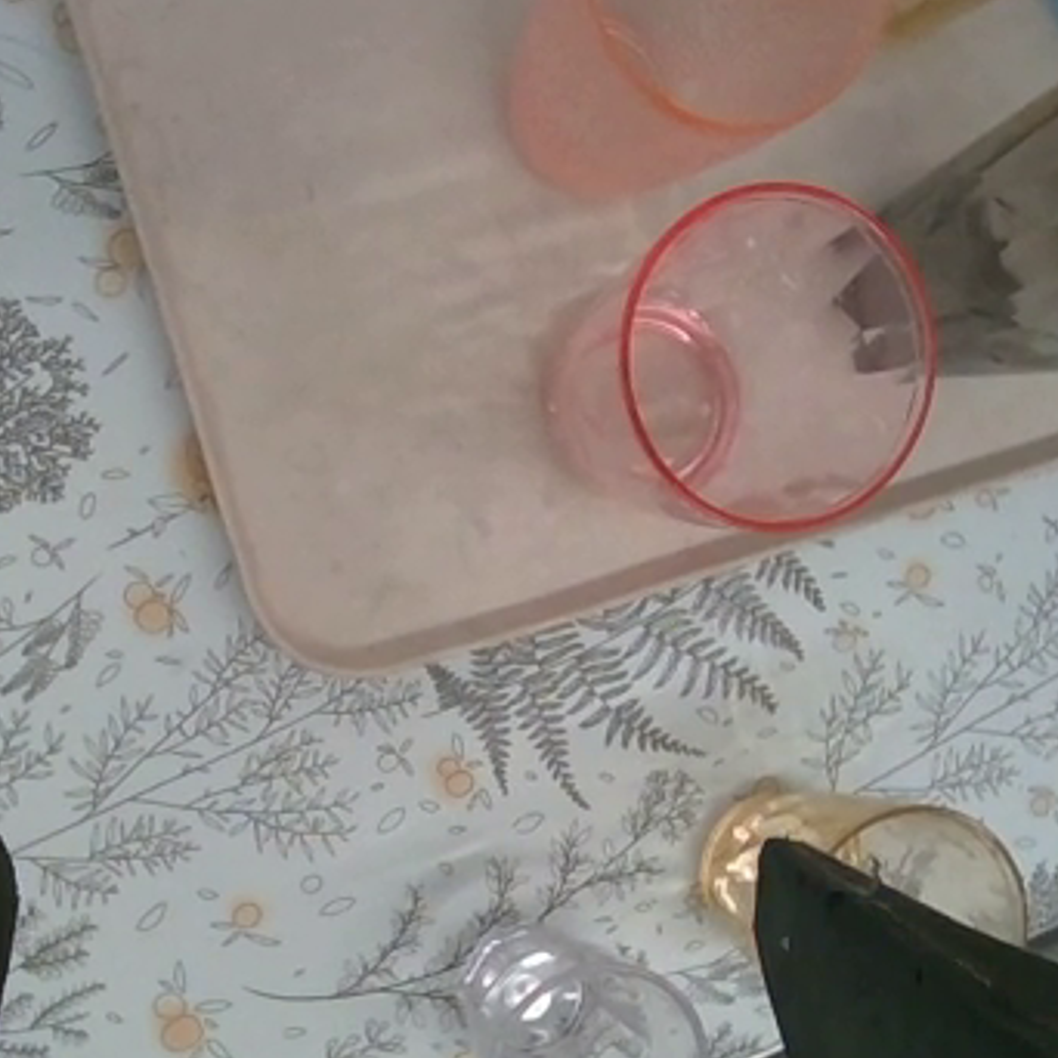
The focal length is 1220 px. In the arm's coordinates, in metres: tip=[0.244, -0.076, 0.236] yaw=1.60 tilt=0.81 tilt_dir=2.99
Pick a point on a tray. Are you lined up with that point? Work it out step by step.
Tray: at (369, 273)
Going straight down, the gripper lands at: (255, 710)
Offset right in the image ~ 0.035 m
Offset up in the image ~ 0.131 m
Image right, in the arm's axes = (cos(yaw), sin(yaw)) = (cos(1.60), sin(1.60)) = (-0.029, 1.000)
Image up, in the arm's axes = (-sin(yaw), cos(yaw)) = (-1.000, -0.029)
Move = offset right * image right + offset up * image up = 0.035 * (-0.029, 1.000) + 0.131 * (-1.000, -0.029) = (-0.132, 0.031) m
Target = tip + move = (0.244, -0.076) + (-0.132, 0.031) = (0.112, -0.045) m
Distance to move = sqrt((-0.132)**2 + 0.031**2) = 0.136 m
Lined up (within 0.02 m)? 0.136 >= 0.02, so no
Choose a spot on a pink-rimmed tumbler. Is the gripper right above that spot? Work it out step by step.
Pink-rimmed tumbler: at (762, 63)
Going straight down, the gripper lands at: (255, 710)
Offset right in the image ~ 0.113 m
Offset up in the image ~ 0.157 m
Image right, in the arm's axes = (cos(yaw), sin(yaw)) = (cos(1.60), sin(1.60)) = (-0.029, 1.000)
Image up, in the arm's axes = (-sin(yaw), cos(yaw)) = (-1.000, -0.029)
Move = offset right * image right + offset up * image up = 0.113 * (-0.029, 1.000) + 0.157 * (-1.000, -0.029) = (-0.160, 0.108) m
Target = tip + move = (0.244, -0.076) + (-0.160, 0.108) = (0.084, 0.032) m
Distance to move = sqrt((-0.160)**2 + 0.108**2) = 0.193 m
Lined up (within 0.02 m)? 0.193 >= 0.02, so no
